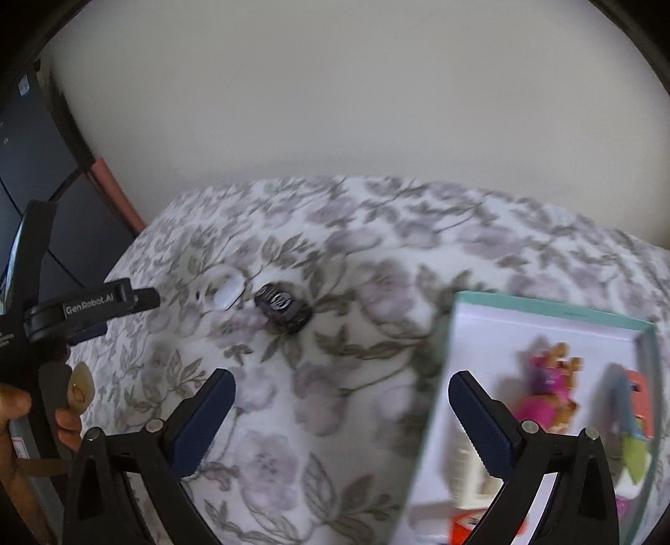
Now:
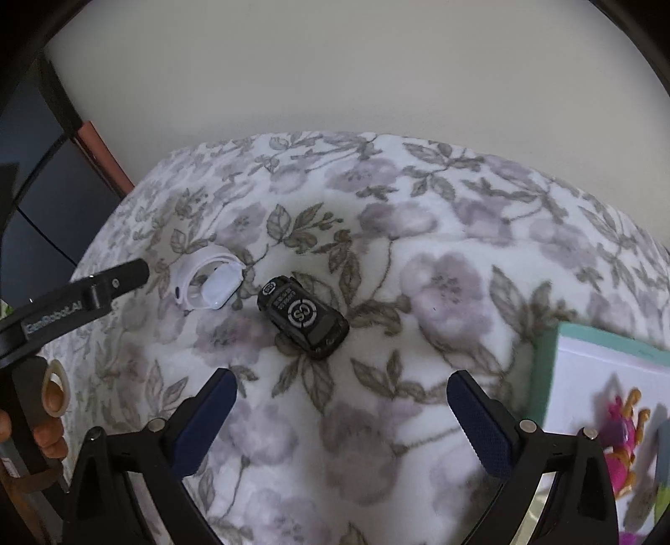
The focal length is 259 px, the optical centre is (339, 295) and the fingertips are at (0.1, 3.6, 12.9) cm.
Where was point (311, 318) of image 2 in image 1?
[286, 303]
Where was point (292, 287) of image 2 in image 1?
[276, 288]
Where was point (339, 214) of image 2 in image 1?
[313, 240]
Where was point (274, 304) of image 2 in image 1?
[263, 298]
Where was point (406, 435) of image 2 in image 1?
[350, 382]
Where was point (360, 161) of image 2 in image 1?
[330, 199]
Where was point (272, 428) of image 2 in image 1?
[260, 384]
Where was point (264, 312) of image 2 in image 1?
[258, 308]
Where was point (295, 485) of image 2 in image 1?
[273, 424]
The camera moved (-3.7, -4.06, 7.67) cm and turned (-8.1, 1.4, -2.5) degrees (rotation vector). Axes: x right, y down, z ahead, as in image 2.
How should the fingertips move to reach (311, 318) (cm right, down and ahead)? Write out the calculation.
Same point in image 1: (286, 303)
Lens distortion: small
Corrected for the turn = (286, 303) rotated by (8.1, -1.4, 2.5) degrees = (280, 264)
Shift in y = 264 − 318 = -54 px
Pixels from centre = 264 − 295 = -31 px
Depth = (focal length × move down − pixels from centre × move ahead) / shift = (259 × (-4.06) − (-31) × 7.67) / (-54) = (-1051.54 − (-237.77)) / (-54) = -813.77 / (-54) = 15.1 cm
Right of the camera = (x − centre x) × depth / focal length = (311 − 339) × 15.1 / 259 = -1.6 cm
Down from the camera = (y − centre y) × depth / focal length = (318 − 295) × 15.1 / 259 = 1.3 cm
From the fingertips = (right, down, depth) − fingertips = (-1.6, 1.3, 15.1) − (0.1, 3.6, 12.9) = (-1.7, -2.3, 2.2) cm
If I closed now, would that point be between the fingertips? no
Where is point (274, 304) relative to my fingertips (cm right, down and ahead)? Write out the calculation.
Same point in image 1: (263, 298)
Lens distortion: small
Corrected for the turn = (263, 298) rotated by (8.1, -1.4, 2.5) degrees = (256, 258)
Shift in y = 258 − 304 = -46 px
Pixels from centre = 258 − 295 = -37 px
Depth = (focal length × move down − pixels from centre × move ahead) / shift = (259 × (-4.06) − (-37) × 7.67) / (-46) = (-1051.54 − (-283.79)) / (-46) = -767.75 / (-46) = 16.7 cm
Right of the camera = (x − centre x) × depth / focal length = (274 − 339) × 16.7 / 259 = -4.2 cm
Down from the camera = (y − centre y) × depth / focal length = (304 − 295) × 16.7 / 259 = 0.6 cm
From the fingertips = (right, down, depth) − fingertips = (-4.2, 0.6, 16.7) − (0.1, 3.6, 12.9) = (-4.3, -3.0, 3.8) cm
If I closed now, would that point be between the fingertips? no
